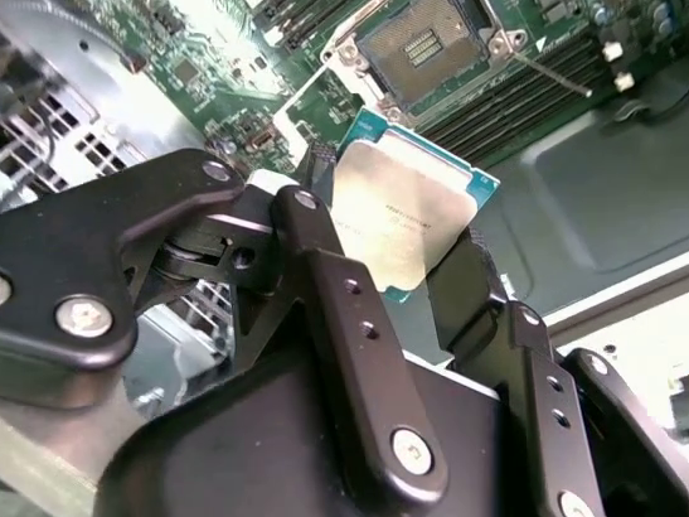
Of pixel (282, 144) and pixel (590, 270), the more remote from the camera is pixel (282, 144).
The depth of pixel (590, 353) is 5 inches.
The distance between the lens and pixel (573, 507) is 3 inches.
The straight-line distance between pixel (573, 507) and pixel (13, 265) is 3 inches.
